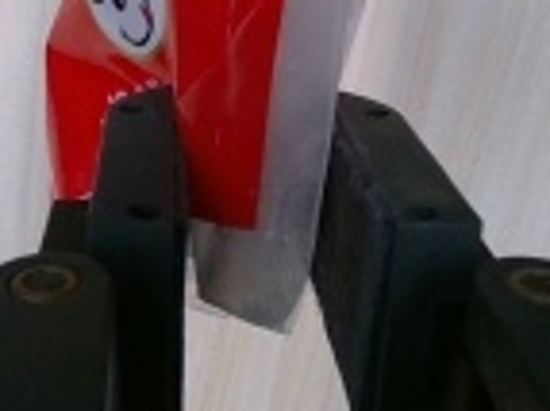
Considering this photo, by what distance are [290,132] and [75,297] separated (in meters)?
0.033

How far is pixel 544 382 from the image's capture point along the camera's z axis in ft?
0.219

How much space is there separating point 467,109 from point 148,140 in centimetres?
25.0

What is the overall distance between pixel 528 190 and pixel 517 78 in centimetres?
4.4

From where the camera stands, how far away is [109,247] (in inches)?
3.28

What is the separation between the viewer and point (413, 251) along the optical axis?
8.4 centimetres

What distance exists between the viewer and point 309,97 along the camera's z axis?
0.310 feet

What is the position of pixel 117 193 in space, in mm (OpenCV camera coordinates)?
(-17, -1, 88)

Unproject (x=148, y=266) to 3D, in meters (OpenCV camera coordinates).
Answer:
(-0.013, 0.006, 0.084)

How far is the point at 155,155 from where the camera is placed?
97mm

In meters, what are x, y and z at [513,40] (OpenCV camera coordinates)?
(0.090, -0.064, 0.328)

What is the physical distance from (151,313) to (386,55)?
0.852 ft

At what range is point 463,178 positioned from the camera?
0.337 meters

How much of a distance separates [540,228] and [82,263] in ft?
0.943

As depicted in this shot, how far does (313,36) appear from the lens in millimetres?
92

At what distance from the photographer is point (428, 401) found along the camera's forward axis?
0.091 metres

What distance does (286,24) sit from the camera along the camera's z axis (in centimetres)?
9.1
